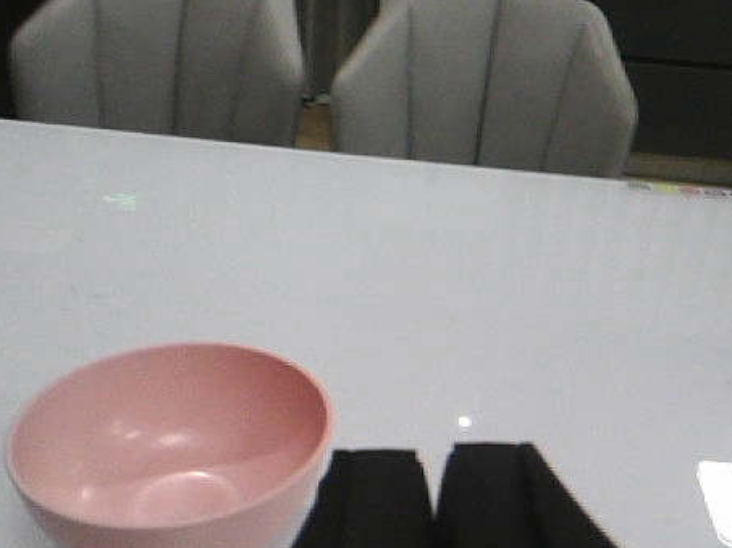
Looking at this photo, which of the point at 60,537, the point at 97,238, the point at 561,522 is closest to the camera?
the point at 561,522

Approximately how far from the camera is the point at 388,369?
0.51 meters

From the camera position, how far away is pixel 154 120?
139.8cm

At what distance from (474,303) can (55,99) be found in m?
0.97

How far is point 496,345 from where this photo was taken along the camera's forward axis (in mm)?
539

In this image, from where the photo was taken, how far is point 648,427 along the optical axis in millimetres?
461

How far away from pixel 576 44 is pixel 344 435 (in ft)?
3.05

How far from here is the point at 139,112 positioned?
4.562 feet

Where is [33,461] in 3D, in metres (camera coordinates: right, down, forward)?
(-0.138, 0.078, 0.343)

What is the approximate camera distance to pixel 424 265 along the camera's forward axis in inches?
25.57

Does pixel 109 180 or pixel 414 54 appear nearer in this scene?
pixel 109 180

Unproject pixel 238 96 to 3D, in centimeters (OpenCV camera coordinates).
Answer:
(-21.2, -29.6, 135.2)

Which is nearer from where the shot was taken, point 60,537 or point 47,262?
point 60,537

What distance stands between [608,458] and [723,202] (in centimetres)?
49.8

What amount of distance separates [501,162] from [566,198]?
0.47 m

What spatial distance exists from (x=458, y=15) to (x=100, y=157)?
2.099 feet

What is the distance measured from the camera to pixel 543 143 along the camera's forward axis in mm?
1236

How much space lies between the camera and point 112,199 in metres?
0.75

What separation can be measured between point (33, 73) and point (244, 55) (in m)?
0.33

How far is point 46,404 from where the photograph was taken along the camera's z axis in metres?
0.36

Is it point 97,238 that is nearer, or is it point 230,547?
point 230,547

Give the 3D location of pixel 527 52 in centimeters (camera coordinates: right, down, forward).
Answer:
(25.0, -34.1, 122.3)

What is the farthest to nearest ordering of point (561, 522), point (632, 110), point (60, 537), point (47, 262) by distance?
point (632, 110) > point (47, 262) > point (60, 537) > point (561, 522)
